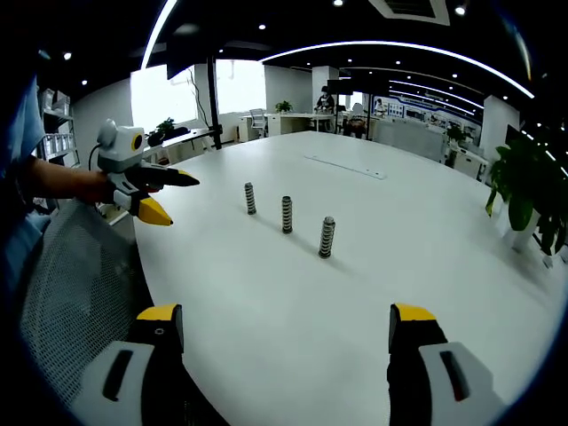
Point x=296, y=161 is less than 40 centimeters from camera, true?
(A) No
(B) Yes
A

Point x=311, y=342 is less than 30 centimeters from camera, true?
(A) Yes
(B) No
A

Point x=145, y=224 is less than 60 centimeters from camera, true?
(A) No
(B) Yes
B

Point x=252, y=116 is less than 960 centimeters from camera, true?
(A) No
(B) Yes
B

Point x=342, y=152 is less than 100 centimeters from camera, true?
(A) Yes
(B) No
A

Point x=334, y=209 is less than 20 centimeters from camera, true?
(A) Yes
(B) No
B

